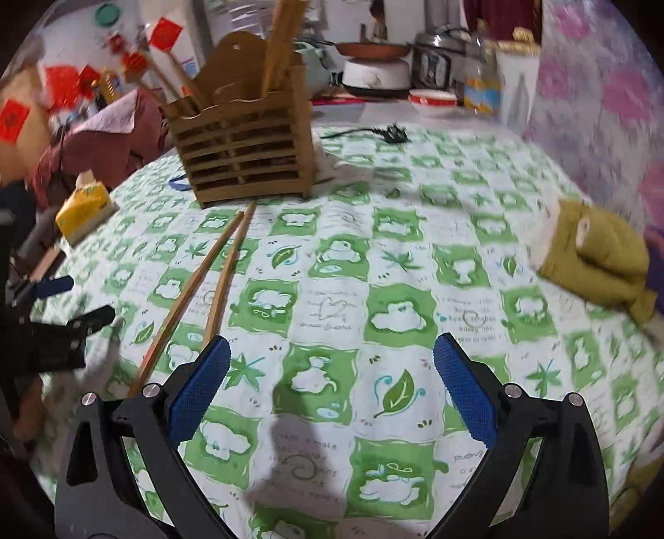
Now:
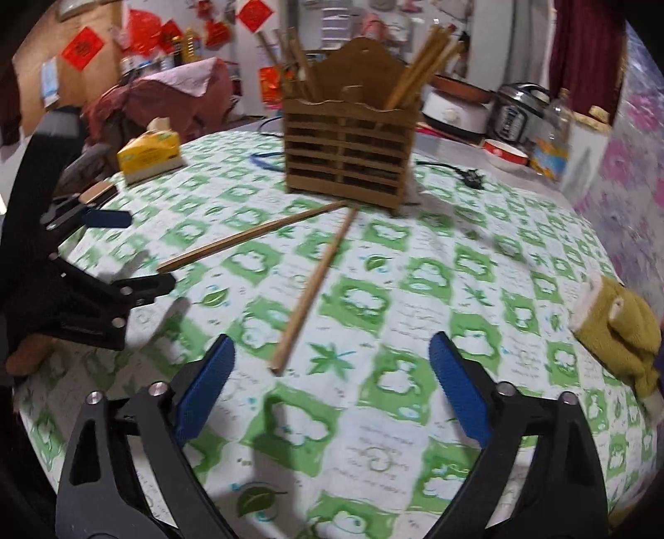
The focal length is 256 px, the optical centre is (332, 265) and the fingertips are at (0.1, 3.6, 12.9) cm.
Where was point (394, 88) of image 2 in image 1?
[264, 73]
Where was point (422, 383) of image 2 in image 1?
[339, 378]
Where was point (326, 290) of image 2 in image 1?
[235, 299]
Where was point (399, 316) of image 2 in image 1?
[309, 308]
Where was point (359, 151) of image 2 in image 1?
[250, 146]
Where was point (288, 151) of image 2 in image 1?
[189, 169]
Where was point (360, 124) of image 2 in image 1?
[244, 119]
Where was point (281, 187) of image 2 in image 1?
[197, 204]
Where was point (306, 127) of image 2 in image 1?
[195, 141]
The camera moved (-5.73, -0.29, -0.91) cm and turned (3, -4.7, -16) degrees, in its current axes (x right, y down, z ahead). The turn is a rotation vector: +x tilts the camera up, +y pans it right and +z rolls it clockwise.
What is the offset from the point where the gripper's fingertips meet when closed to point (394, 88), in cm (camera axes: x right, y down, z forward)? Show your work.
Match in image 1: (264, 73)
Lens distortion: too large to triangulate
Depth by eye ≈ 23.3 cm
Right of the camera ≈ 7.0 cm
Down from the camera ≈ -20.1 cm
Offset = (right, down, depth) - fingertips = (7.0, -20.1, 23.3) - (0.1, 3.6, 12.9) = (6.9, -23.7, 10.4) cm
Between the fingers? no
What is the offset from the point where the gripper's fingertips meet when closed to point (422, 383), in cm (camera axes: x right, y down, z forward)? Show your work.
Match in image 1: (339, 378)
Lens distortion: too large to triangulate
Depth by eye ≈ 13.3 cm
Right of the camera ≈ 5.3 cm
Down from the camera ≈ 7.0 cm
Offset = (right, down, depth) - fingertips = (5.3, 7.0, 13.3) - (0.1, 3.6, 12.9) = (5.2, 3.4, 0.4) cm
Between the fingers? no
